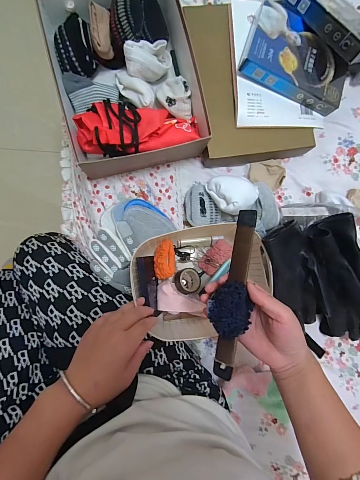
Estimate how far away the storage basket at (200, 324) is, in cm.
44.7
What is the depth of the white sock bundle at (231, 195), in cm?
47.2
